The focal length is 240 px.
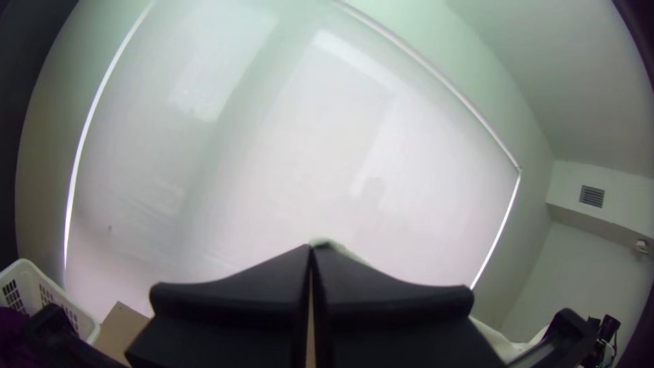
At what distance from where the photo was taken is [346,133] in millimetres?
735

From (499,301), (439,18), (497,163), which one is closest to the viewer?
(439,18)

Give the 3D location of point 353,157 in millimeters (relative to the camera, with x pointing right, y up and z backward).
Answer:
(83, 84, -750)

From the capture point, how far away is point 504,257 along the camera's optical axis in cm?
104.7

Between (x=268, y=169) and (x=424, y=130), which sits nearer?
(x=268, y=169)

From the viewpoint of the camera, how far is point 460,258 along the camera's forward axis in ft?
3.159

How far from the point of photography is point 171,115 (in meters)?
0.578

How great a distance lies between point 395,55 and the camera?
0.750 metres

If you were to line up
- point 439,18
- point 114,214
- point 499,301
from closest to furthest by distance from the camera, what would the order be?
point 114,214 < point 439,18 < point 499,301

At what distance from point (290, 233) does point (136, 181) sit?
1.746 ft

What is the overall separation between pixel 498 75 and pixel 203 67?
1.351 metres

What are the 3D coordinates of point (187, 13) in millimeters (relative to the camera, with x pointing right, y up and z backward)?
(-454, 581, -534)

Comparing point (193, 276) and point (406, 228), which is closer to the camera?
point (193, 276)

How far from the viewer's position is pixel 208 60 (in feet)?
1.928

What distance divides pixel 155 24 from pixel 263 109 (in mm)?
530

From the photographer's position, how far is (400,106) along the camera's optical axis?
0.776 meters

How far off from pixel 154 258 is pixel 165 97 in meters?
0.523

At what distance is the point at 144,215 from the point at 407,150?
3.000 feet

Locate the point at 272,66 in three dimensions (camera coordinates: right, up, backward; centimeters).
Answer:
(-16.0, 36.0, -64.6)

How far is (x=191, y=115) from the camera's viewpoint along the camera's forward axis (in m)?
0.597

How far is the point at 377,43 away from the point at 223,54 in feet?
1.712

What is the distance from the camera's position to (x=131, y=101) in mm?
528

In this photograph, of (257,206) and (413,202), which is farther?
(413,202)
